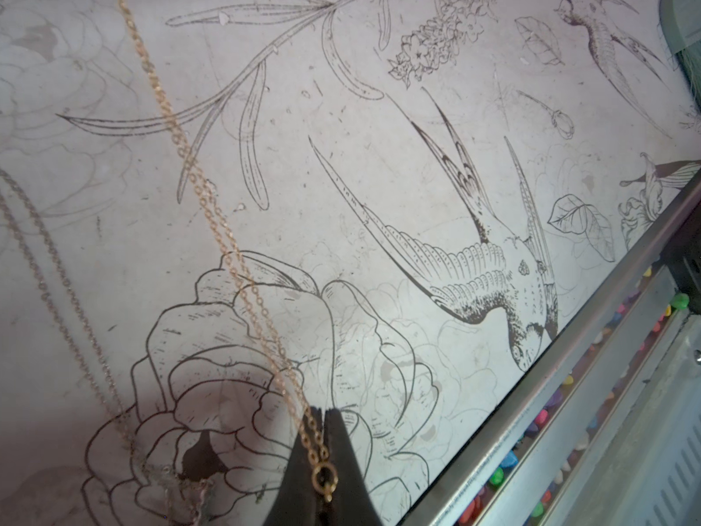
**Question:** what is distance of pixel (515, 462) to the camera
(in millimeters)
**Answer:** About 162mm.

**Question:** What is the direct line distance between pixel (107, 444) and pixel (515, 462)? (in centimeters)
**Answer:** About 18.4cm.

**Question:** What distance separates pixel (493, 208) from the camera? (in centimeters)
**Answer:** About 18.0cm.

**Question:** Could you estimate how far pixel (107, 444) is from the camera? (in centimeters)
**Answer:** About 9.2cm.

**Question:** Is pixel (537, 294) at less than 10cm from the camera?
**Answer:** Nope.

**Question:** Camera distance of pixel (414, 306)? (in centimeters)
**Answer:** About 14.9cm.

